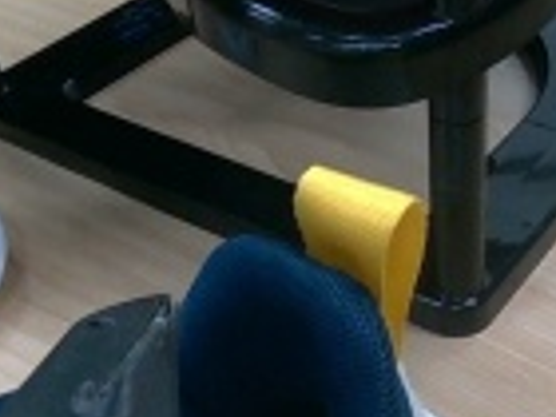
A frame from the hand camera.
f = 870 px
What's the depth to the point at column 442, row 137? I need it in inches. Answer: Roughly 9.2 inches.
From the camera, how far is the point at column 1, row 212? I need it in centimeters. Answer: Roughly 35.9 centimeters.
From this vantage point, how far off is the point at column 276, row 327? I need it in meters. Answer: Roughly 0.154 meters.
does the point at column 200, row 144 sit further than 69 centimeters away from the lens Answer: No.
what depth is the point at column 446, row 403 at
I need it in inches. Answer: Roughly 9.9 inches.
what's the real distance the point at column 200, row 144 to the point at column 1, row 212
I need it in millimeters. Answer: Roughly 85 millimeters.
